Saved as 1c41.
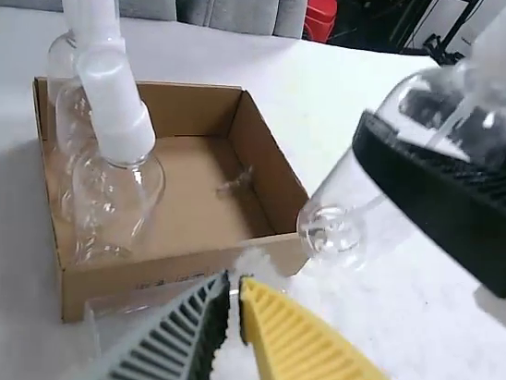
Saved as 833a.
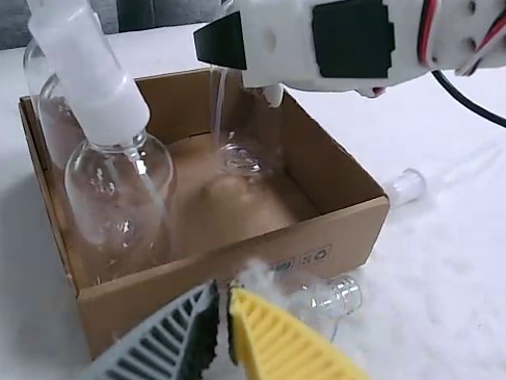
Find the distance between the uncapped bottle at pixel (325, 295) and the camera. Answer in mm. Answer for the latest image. 247 mm
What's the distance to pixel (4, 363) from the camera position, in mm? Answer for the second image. 209 mm
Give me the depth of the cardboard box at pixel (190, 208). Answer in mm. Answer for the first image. 305 mm
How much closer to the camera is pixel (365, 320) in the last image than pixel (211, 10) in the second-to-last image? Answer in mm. 265 mm
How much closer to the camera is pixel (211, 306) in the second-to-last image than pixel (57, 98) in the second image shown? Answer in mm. 103 mm
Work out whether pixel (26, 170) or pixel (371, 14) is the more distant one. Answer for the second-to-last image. pixel (371, 14)
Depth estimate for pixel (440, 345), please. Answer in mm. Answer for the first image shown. 291 mm
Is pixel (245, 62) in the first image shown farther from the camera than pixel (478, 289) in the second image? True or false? true
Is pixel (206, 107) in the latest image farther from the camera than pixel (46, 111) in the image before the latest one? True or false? true
